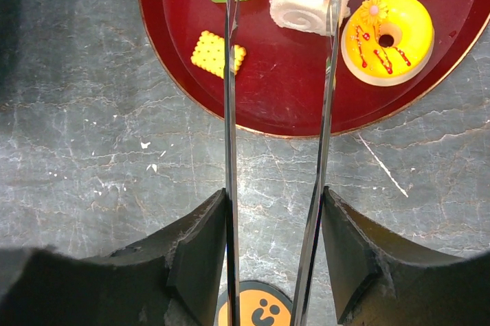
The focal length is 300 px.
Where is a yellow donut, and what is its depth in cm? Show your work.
Location: (387, 33)
Endpoints: (341, 41), (433, 41)
Size in the image = 433 - 341 = 92 px
True size ≈ 6.6 cm
Depth = focal length * true size / size in the image = 300 * 6.6 / 92 = 21.5 cm
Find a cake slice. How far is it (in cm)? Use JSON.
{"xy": [297, 12], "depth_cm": 22.8}
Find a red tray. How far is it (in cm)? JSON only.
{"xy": [280, 75], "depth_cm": 26.7}
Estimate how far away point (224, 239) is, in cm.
12.9
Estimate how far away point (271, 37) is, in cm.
26.7
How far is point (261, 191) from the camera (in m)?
0.278
